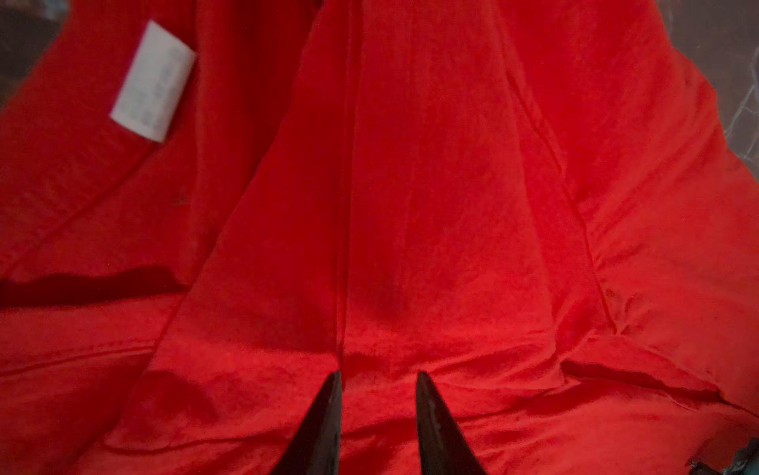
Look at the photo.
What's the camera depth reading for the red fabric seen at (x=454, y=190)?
~9.7 cm
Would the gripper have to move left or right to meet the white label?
Left
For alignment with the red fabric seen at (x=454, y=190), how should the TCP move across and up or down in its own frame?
2.9 cm to the right, then 5.8 cm up
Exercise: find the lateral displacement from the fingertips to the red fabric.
2.9 cm to the right
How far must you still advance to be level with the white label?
~2.2 cm
